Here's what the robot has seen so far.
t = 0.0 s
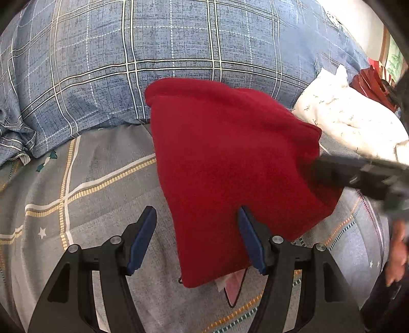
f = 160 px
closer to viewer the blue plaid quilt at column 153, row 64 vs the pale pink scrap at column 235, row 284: the pale pink scrap
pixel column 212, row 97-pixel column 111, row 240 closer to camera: pixel column 111, row 240
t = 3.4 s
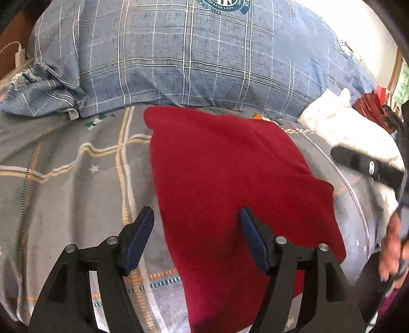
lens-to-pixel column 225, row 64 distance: 30.8 cm
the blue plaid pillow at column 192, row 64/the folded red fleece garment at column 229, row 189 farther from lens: the blue plaid pillow
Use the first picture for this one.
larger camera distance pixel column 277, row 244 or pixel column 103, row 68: pixel column 103, row 68
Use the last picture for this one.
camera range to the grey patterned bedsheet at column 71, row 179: 15.6 cm
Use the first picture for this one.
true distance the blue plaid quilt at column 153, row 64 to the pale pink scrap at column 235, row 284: 31.1 cm
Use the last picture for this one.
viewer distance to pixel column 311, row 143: 32.5 cm
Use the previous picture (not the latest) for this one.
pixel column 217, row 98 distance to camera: 18.3 cm
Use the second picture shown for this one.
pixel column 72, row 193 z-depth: 14.7 cm
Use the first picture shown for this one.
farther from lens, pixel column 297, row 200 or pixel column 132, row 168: pixel column 132, row 168
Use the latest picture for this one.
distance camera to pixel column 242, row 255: 9.9 cm
